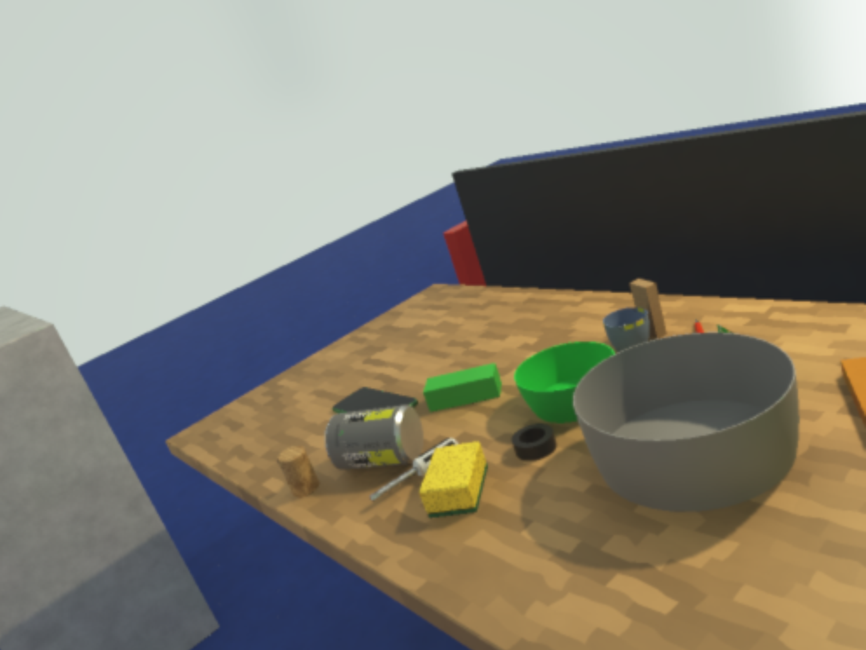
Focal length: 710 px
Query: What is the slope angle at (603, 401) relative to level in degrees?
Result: 84 degrees.
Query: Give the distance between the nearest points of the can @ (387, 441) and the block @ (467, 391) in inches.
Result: 3.1 inches.
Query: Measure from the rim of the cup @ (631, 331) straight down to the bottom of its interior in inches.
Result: 1.8 inches.
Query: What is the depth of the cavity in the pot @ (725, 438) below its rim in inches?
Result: 3.2 inches.
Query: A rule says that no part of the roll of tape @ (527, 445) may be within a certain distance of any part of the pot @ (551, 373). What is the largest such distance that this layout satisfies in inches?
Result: 0.9 inches.
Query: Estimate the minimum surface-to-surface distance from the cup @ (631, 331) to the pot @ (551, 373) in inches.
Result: 2.0 inches.
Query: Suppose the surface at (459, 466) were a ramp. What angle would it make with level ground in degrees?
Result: 0 degrees.
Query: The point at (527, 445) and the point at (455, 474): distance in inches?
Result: 3.8 inches.
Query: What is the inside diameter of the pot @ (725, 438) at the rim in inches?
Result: 8.2 inches.
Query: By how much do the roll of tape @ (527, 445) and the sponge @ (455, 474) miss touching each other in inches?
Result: 1.4 inches.
